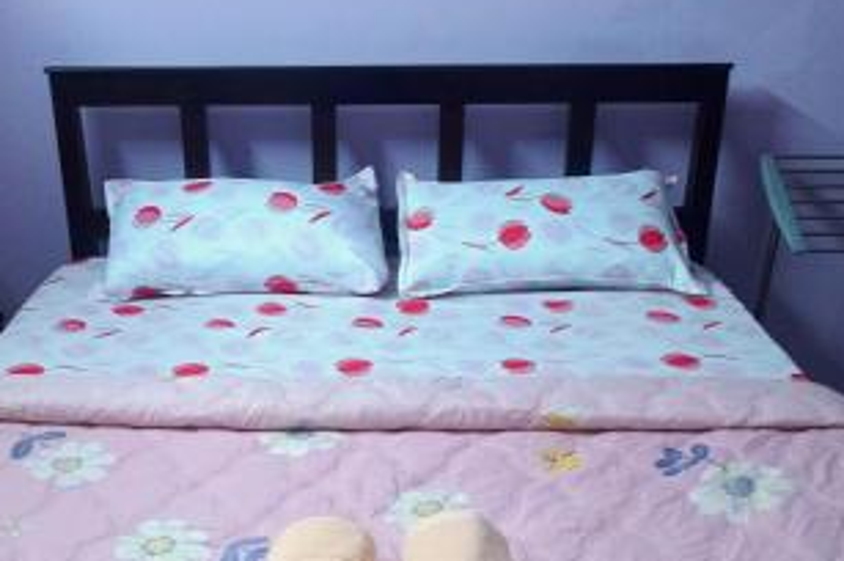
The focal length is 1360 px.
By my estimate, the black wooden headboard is 2.91 m from the camera.
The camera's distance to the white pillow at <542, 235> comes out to 2.80 m.
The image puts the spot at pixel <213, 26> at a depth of 2.91 m.
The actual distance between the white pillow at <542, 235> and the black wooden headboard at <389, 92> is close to 0.46 m.
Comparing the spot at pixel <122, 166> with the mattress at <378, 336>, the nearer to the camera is the mattress at <378, 336>.
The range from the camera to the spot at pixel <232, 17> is 2.91 m.
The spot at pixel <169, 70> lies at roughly 2.88 m from the camera.
